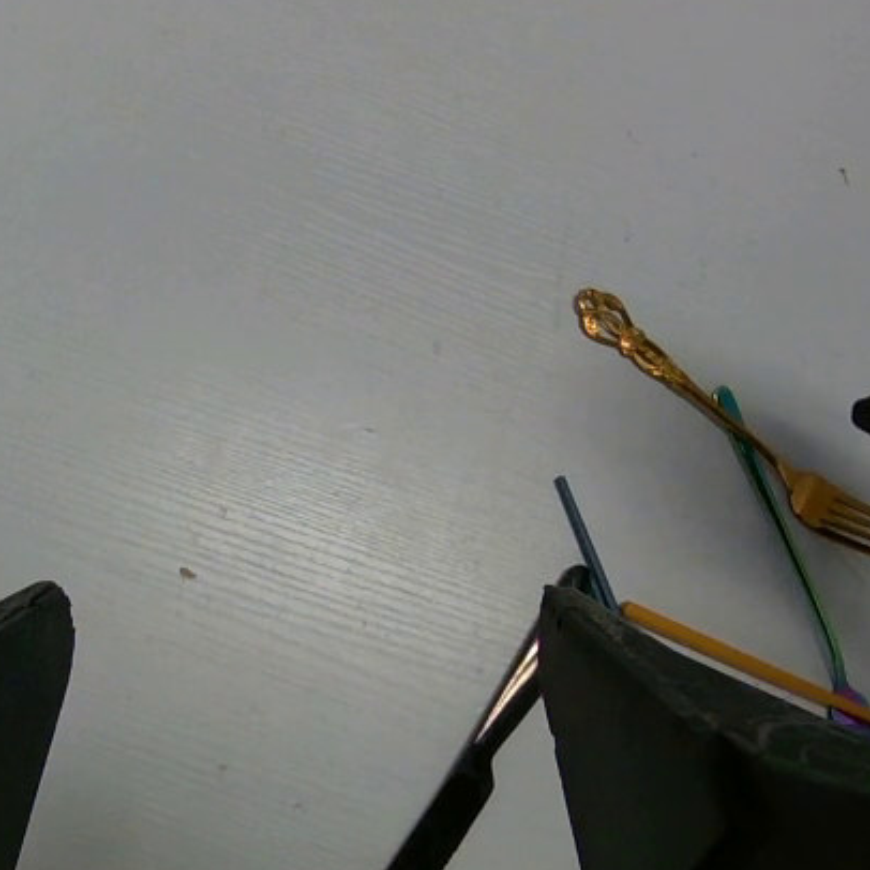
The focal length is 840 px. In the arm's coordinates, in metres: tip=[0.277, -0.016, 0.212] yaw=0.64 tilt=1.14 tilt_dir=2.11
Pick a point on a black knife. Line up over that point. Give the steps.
Black knife: at (440, 832)
Where the gripper would land: (218, 668)
Gap right in the image ≈ 0.092 m
Gap up in the image ≈ -0.065 m
Image right, in the arm's axes = (cos(yaw), sin(yaw)) = (cos(0.64), sin(0.64)) = (0.802, 0.597)
Image up, in the arm's axes = (-sin(yaw), cos(yaw)) = (-0.597, 0.802)
Move = gap right · image right + gap up · image up = 0.092 · (0.802, 0.597) + (-0.065) · (-0.597, 0.802) = (0.113, 0.003) m
Target = tip + move = (0.277, -0.016) + (0.113, 0.003) = (0.390, -0.013) m
Length of the move = √(0.113² + 0.003²) = 0.113 m
Lined up before moving (within 0.02 m)? 0.113 ≥ 0.02, so no
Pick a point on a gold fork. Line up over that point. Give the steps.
Gold fork: at (821, 502)
Where the gripper would land: (218, 668)
Gap right in the image ≈ 0.285 m
Gap up in the image ≈ 0.081 m
Image right, in the arm's axes = (cos(yaw), sin(yaw)) = (cos(0.64), sin(0.64)) = (0.802, 0.597)
Image up, in the arm's axes = (-sin(yaw), cos(yaw)) = (-0.597, 0.802)
Move = gap right · image right + gap up · image up = 0.285 · (0.802, 0.597) + 0.081 · (-0.597, 0.802) = (0.180, 0.235) m
Target = tip + move = (0.277, -0.016) + (0.180, 0.235) = (0.457, 0.219) m
Length of the move = √(0.180² + 0.235²) = 0.296 m
Lined up before moving (within 0.02 m)? 0.296 ≥ 0.02, so no
